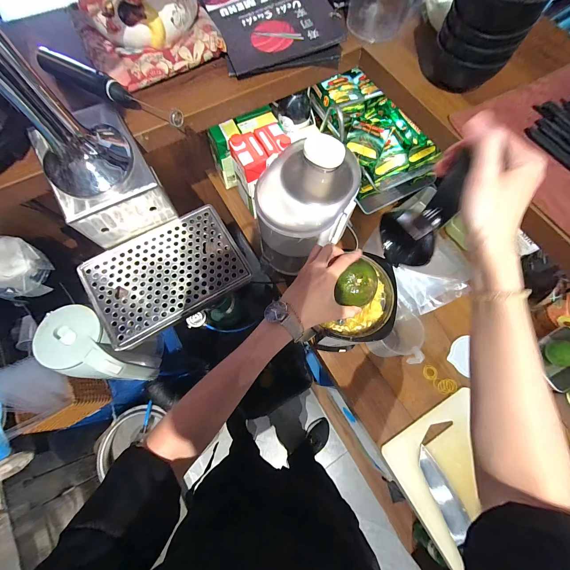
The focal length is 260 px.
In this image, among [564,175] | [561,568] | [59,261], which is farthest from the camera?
[59,261]

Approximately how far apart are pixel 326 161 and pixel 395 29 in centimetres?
28.4

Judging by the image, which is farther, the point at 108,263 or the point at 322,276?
the point at 108,263

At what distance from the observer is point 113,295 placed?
0.41 m

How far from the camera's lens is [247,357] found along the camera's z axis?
31.8 centimetres

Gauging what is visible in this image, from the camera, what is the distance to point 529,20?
33.5 centimetres

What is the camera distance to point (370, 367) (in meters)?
0.61

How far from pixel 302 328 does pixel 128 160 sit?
1.095ft

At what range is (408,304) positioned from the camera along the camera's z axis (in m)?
0.66

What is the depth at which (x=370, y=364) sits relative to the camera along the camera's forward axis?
2.012 feet

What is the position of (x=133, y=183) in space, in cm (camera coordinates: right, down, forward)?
(-21.0, -14.1, 35.8)

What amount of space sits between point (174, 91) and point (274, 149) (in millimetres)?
217

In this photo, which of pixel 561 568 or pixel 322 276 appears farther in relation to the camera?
pixel 322 276

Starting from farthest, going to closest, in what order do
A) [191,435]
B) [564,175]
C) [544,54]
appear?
[544,54] > [564,175] > [191,435]

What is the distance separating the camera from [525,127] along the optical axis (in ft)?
1.31

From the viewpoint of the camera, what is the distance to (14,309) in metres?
0.75

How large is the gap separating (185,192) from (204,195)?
70 mm

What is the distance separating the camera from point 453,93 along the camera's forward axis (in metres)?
0.44

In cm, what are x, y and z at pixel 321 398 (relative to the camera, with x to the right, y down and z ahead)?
(17.9, 55.3, 126.2)

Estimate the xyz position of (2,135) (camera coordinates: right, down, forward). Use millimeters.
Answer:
(-379, -201, 347)

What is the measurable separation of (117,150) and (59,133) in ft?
0.20

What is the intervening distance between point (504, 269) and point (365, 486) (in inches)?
53.91

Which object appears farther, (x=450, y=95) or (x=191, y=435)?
(x=450, y=95)
